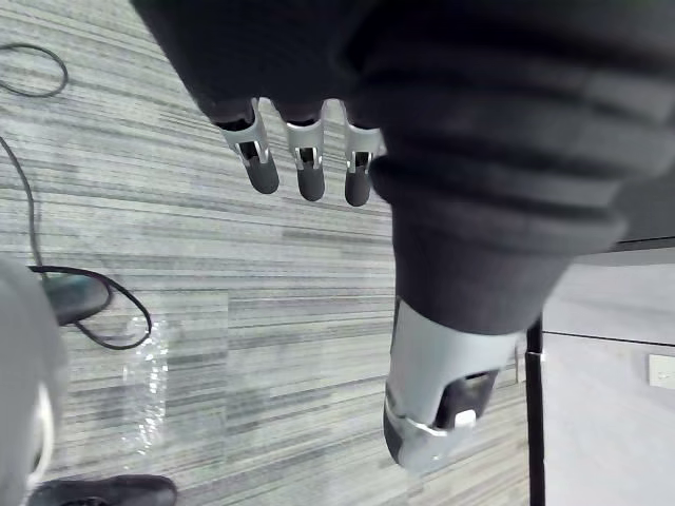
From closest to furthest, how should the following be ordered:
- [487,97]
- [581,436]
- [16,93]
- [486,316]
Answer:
[487,97], [486,316], [16,93], [581,436]

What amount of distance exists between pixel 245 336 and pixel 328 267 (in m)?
0.211

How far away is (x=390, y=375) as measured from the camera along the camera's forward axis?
0.096m

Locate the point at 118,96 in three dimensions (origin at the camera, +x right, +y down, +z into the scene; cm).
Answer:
(-35.9, -26.1, 50.0)

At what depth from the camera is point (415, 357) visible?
0.266ft

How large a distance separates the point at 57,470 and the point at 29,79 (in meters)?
0.558

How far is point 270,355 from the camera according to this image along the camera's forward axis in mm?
594

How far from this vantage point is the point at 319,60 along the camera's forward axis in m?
0.060

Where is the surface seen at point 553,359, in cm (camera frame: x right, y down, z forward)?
(65.3, 30.9, 100.6)

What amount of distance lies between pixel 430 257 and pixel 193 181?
0.570 meters

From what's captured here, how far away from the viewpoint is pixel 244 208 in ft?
1.910

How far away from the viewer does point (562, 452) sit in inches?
37.99

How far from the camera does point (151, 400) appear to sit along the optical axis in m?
0.500

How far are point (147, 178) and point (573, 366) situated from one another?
3.887 feet

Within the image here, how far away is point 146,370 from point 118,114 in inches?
15.89

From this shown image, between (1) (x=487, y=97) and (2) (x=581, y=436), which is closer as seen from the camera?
(1) (x=487, y=97)

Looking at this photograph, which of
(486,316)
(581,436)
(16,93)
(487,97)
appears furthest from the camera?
(581,436)

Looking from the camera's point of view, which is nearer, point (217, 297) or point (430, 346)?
point (430, 346)

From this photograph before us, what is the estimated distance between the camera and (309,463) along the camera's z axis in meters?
0.624

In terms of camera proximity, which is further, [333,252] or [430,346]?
[333,252]

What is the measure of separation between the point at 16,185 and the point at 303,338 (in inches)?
19.39

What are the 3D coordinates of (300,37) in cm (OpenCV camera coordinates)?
(-0.8, -4.0, 5.7)

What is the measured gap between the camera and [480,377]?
82 mm
